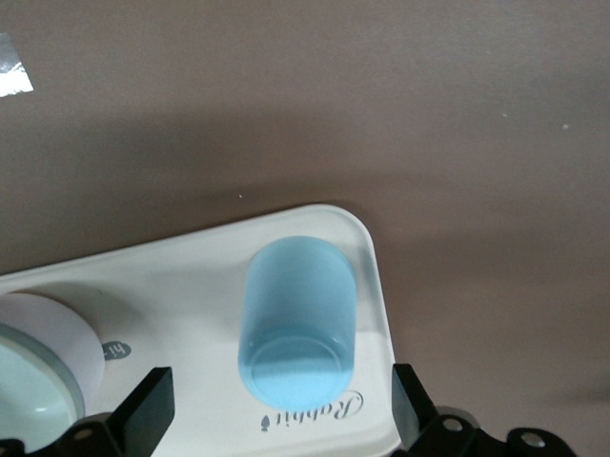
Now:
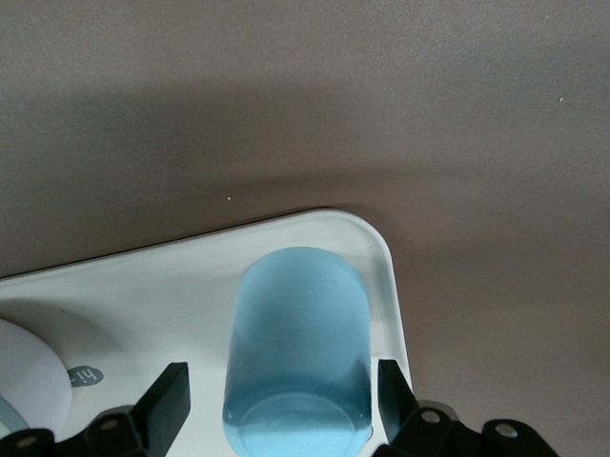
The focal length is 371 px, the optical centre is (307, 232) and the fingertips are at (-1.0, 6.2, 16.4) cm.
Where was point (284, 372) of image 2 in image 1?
[285, 323]
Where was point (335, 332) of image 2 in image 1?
[327, 299]
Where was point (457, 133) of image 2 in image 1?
[424, 143]
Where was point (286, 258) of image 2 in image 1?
[287, 245]
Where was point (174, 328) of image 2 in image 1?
[193, 307]
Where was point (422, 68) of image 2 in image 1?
[393, 91]
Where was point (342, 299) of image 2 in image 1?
[331, 274]
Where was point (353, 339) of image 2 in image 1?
[341, 305]
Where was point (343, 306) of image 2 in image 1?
[334, 280]
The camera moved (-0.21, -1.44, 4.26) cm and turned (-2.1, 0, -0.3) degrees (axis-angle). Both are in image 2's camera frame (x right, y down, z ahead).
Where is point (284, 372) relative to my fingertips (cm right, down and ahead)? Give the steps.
Match in image 1: (285, 323)
Lens distortion: small
Corrected for the turn = (285, 323) rotated by (2.1, 0, 0.3) degrees = (285, 309)
Parallax in y = 309 − 372 = -63 px
Pixels from centre = 309 − 232 = 77 px
Depth = (focal length × move down − pixels from centre × move ahead) / parallax = (371 × (-1.44) − 77 × 4.26) / (-63) = (-534.24 − 328.02) / (-63) = -862.26 / (-63) = 13.7 cm
Right of the camera = (x − centre x) × depth / focal length = (284 − 307) × 13.7 / 371 = -0.8 cm
Down from the camera = (y − centre y) × depth / focal length = (372 − 232) × 13.7 / 371 = 5.2 cm
From the fingertips = (right, down, depth) − fingertips = (-0.8, 5.2, 13.7) − (-1.0, 6.2, 16.4) = (0.2, -1.0, -2.7) cm
Between the fingers? maybe
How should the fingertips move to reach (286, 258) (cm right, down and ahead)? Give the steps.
Match in image 1: (287, 245)
Lens distortion: small
Corrected for the turn = (287, 245) rotated by (2.1, 0, 0.3) degrees = (287, 231)
Parallax in y = 231 − 258 = -27 px
Pixels from centre = 231 − 232 = -1 px
Depth = (focal length × move down − pixels from centre × move ahead) / parallax = (371 × (-1.44) − (-1) × 4.26) / (-27) = (-534.24 − (-4.26)) / (-27) = -529.98 / (-27) = 19.6 cm
Right of the camera = (x − centre x) × depth / focal length = (286 − 307) × 19.6 / 371 = -1.1 cm
Down from the camera = (y − centre y) × depth / focal length = (258 − 232) × 19.6 / 371 = 1.4 cm
From the fingertips = (right, down, depth) − fingertips = (-1.1, 1.4, 19.6) − (-1.0, 6.2, 16.4) = (-0.1, -4.8, 3.2) cm
Between the fingers? no
